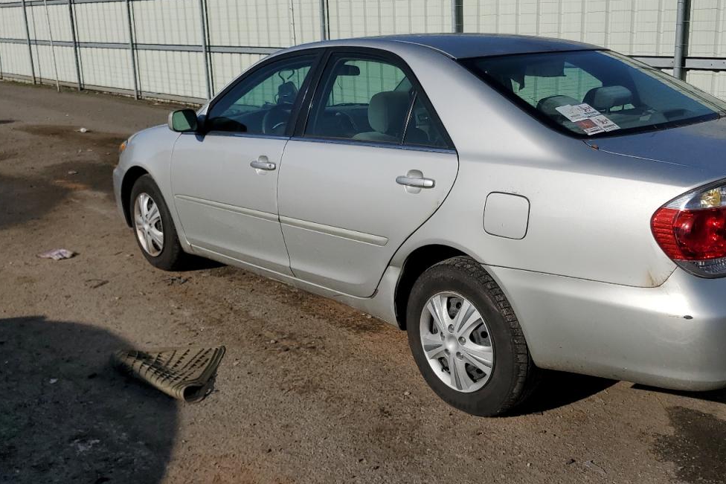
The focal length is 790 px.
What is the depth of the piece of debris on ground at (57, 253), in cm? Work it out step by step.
Edges: (39, 257), (75, 252)
Physical span: about 27.9 cm
Span in the image = sqrt((75 - 39)^2 + (257 - 252)^2) = 36 px
Distance from the camera = focal length * physical span / span in the image = 790 * 27.9 / 36 = 612.2 cm
